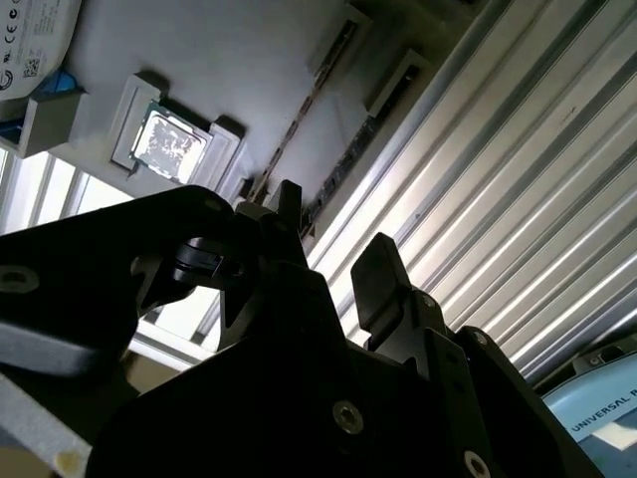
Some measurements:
### How far does the point at 581,16 lie from the point of view of this shot?
The camera is 19.9 centimetres from the point at 581,16.

### I'd like to know the distance between the point at 462,464 and the ram stick at 307,107.
Best guess: 18.7 centimetres.

### Which lies at the greater depth: the point at 443,358 or the point at 370,32?
It's the point at 370,32.

### Measure how far the point at 443,358 and the point at 385,192 are from each other.
Around 16.8 centimetres.

### How far does the ram stick at 307,107 lie from the point of view of this shot?
21.2 centimetres.

### In the actual world, the point at 581,16 is how far from the point at 370,32?
Estimated: 10.8 centimetres.

### depth from camera for the point at 282,190
The depth is 13.6 centimetres.

